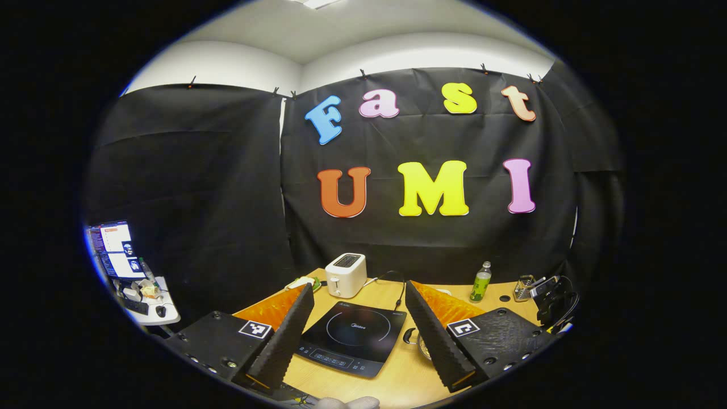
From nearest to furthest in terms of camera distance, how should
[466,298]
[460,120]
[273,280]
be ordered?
[466,298], [460,120], [273,280]

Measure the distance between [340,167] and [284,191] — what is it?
0.423 metres

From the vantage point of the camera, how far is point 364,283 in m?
0.777

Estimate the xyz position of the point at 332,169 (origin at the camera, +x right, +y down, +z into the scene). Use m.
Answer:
(-0.156, -0.230, 0.943)

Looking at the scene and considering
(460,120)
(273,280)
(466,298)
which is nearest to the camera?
(466,298)

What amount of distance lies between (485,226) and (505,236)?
0.140 m

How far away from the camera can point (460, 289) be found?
62.0 centimetres

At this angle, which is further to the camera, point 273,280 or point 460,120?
point 273,280

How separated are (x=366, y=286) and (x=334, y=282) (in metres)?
0.186

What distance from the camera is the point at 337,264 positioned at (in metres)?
0.705

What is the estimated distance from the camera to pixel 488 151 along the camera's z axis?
2.186ft

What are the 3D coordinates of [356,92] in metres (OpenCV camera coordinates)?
(-0.030, -0.733, 0.835)

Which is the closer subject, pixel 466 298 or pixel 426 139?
pixel 466 298

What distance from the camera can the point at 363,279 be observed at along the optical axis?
0.759 m

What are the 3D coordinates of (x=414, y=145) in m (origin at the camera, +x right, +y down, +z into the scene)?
(0.250, -0.330, 0.786)

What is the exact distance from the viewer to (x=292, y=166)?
3.374 ft

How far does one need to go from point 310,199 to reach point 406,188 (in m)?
0.532

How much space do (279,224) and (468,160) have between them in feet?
3.538

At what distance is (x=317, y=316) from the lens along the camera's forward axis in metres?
0.532

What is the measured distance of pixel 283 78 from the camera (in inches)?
38.96

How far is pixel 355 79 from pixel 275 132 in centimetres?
61.2

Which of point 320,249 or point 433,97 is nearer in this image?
point 433,97

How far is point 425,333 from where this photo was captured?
8.3 centimetres
